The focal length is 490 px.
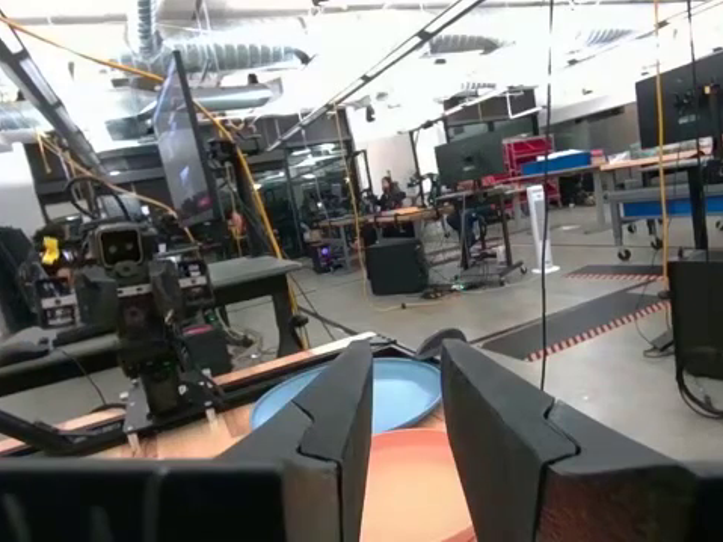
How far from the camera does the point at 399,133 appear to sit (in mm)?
5823

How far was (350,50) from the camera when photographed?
534.0cm

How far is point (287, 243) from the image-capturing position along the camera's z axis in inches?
232.02

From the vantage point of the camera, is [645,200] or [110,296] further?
[645,200]

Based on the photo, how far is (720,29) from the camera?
4561mm

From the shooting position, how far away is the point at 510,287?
4.384 metres

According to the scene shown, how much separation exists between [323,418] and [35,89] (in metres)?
2.500

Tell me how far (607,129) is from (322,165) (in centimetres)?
320.6

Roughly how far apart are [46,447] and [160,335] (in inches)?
8.17

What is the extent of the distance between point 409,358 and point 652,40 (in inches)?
233.22

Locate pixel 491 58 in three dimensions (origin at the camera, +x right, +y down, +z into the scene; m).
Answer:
(1.524, -2.495, 5.701)

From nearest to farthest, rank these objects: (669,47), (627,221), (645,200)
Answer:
(645,200) → (627,221) → (669,47)

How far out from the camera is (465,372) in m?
0.089

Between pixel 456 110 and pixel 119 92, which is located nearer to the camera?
pixel 119 92

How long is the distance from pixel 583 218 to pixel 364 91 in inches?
116.82

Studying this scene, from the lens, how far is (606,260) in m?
4.571

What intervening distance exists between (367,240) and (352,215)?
43.7cm

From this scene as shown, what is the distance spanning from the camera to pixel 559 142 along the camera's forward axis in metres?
5.568

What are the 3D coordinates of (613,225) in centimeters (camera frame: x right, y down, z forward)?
(235.8, -42.3, 452.2)

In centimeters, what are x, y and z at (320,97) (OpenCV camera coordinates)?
(-46.7, -199.5, 562.9)

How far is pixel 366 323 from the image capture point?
4032 mm

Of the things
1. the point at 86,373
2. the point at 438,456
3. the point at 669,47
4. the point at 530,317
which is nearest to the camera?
the point at 438,456

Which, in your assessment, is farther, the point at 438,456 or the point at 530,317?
the point at 530,317
